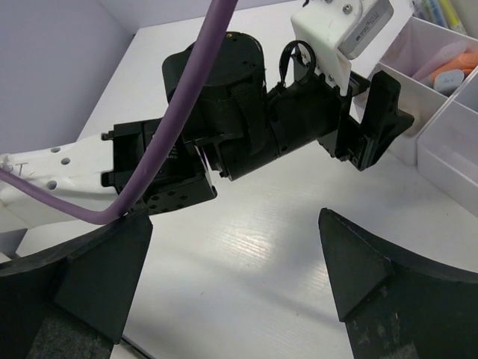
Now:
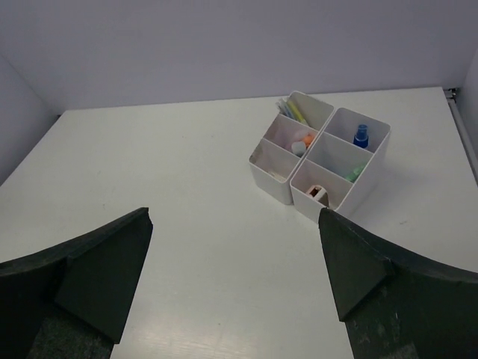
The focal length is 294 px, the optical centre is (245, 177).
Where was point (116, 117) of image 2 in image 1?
[187, 34]
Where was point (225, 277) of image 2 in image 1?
[308, 258]
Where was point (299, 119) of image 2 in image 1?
[450, 22]
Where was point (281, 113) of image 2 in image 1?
[415, 15]
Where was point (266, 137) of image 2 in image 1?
[384, 60]
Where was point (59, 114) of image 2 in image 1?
[133, 34]
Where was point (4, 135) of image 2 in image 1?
[85, 64]
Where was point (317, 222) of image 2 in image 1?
[456, 199]
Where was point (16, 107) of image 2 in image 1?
[91, 30]
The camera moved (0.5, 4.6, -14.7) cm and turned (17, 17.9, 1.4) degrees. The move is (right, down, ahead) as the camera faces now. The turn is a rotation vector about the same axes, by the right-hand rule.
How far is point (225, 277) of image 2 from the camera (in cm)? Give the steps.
Match in image 1: (308, 258)
Lens distortion: small
Corrected for the turn = (308, 258) rotated by (-17, -17.9, -1.4) degrees = (220, 361)
Shift in y = 361 − 277 = 84 px
Pixels from centre = 361 − 177 = 184 px
Depth = (focal length × move down − pixels from centre × move ahead) / shift = (294 × 4.6 − 184 × (-14.7)) / 84 = (1352.4 − (-2704.8)) / 84 = 4057.2 / 84 = 48.3 cm
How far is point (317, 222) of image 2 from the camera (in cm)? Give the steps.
Match in image 1: (456, 199)
Lens distortion: small
Corrected for the turn = (456, 199) rotated by (-17, -17.9, -1.4) degrees = (348, 278)
Shift in y = 278 − 222 = 56 px
Pixels from centre = 278 − 177 = 101 px
Depth = (focal length × move down − pixels from centre × move ahead) / shift = (294 × 4.6 − 101 × (-14.7)) / 56 = (1352.4 − (-1484.7)) / 56 = 2837.1 / 56 = 50.7 cm
